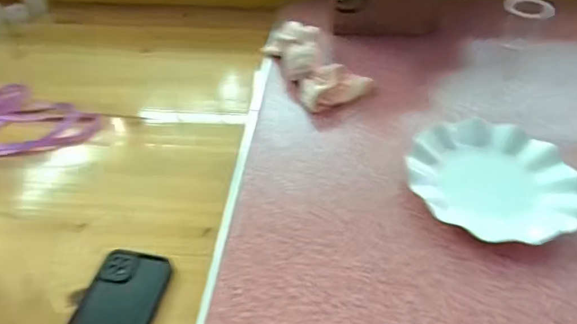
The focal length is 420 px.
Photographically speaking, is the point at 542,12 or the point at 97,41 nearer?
the point at 542,12

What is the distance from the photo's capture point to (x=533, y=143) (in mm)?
514

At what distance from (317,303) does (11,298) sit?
0.335 metres

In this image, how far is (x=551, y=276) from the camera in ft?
1.359

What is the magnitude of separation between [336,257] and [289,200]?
9.0 cm

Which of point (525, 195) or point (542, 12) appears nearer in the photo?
point (525, 195)

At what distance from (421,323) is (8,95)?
0.700 meters

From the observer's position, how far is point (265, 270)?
0.432 metres

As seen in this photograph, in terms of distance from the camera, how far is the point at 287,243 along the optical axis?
0.456 metres

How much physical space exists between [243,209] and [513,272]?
29.0 centimetres

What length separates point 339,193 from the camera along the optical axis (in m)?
0.503

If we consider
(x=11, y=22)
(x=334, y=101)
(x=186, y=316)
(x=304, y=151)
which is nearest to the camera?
(x=186, y=316)

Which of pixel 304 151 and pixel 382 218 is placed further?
pixel 304 151

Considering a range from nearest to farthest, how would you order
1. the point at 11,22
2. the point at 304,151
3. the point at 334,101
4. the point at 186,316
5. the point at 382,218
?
the point at 186,316, the point at 382,218, the point at 304,151, the point at 334,101, the point at 11,22

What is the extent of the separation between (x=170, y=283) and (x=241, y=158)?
0.179 m

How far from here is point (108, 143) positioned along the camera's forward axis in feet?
1.969

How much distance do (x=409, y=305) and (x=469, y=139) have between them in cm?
24.2

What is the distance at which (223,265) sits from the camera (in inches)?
17.22

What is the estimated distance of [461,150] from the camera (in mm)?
524

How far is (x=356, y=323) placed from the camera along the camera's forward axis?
1.284 feet

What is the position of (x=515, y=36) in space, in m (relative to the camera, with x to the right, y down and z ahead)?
(0.389, -0.216, 0.725)

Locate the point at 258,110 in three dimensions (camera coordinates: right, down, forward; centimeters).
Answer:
(-4.3, -7.4, 61.0)

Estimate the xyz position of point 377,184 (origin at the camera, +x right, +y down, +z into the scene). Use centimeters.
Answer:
(10.8, 2.8, 51.2)
